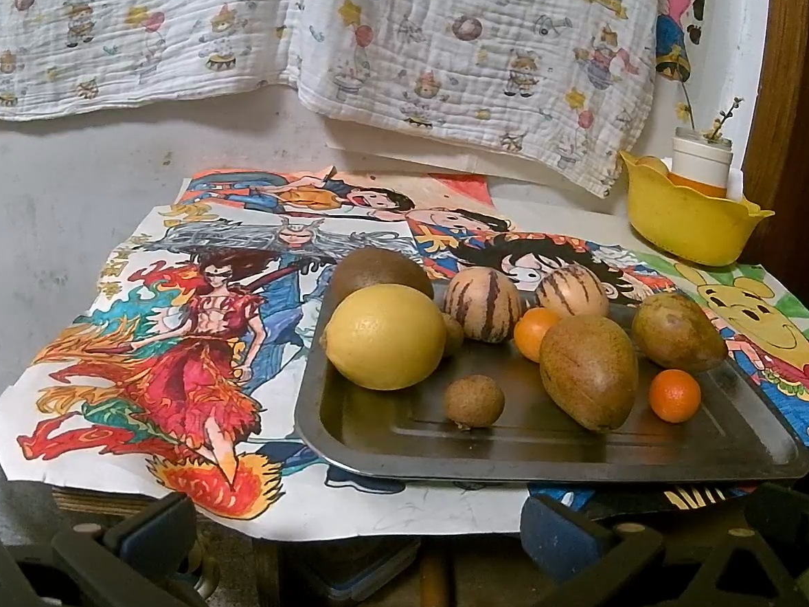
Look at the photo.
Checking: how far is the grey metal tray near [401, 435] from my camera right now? 24.9 centimeters or so.
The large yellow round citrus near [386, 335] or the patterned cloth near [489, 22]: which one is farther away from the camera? The patterned cloth is further away.
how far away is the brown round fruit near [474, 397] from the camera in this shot That's 24.5 centimeters.
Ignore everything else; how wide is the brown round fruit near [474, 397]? Just about 3.1 centimeters.
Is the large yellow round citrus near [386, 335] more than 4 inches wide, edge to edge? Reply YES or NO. NO
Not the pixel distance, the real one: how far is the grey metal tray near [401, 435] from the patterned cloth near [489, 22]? Close to 53.7 centimeters.
